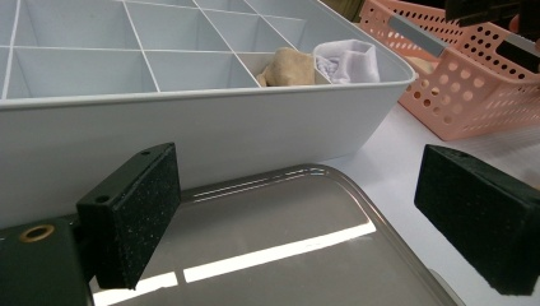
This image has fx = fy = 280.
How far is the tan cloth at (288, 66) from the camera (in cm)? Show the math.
Real span ≈ 3.7 cm
Edge pixels: (266, 66), (313, 66)
Span in pixels = 313 - 266 = 47 px
Depth = focal length * real span / span in pixels = 280 * 3.7 / 47 = 22.0 cm
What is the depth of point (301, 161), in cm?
20.7
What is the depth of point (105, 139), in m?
0.11
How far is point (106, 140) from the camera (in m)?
0.11
